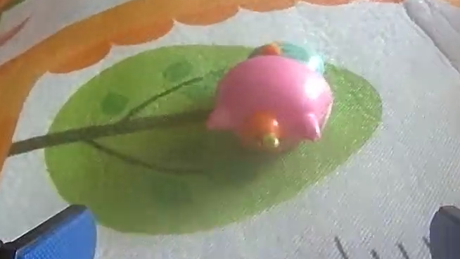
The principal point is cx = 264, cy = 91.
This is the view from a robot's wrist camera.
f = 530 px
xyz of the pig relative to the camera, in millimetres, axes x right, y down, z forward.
[5, 10, 209]
